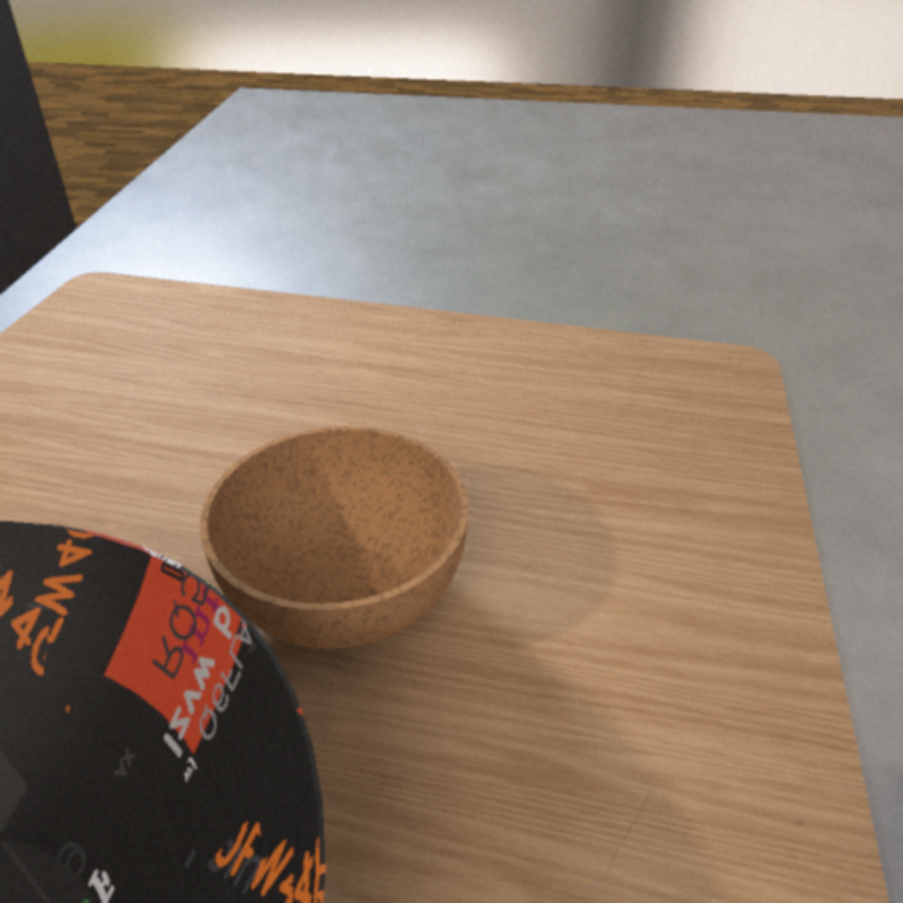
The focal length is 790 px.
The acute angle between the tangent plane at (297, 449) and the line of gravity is 3°.
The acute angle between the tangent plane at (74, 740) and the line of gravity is 43°.
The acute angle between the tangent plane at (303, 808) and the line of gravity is 32°.
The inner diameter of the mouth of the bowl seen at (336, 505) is 0.088 m.
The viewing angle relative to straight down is 51°.
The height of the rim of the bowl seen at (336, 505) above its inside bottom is 0.043 m.
